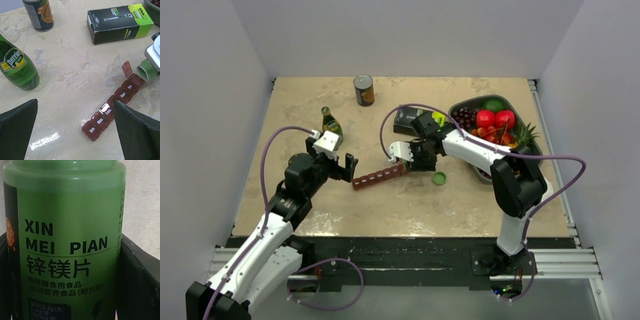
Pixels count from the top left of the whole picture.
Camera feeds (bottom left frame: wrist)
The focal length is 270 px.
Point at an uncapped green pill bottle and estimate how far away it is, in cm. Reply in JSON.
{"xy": [65, 233], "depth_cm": 9.1}
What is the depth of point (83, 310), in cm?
10.1
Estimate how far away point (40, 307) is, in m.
0.10
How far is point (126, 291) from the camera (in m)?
0.11
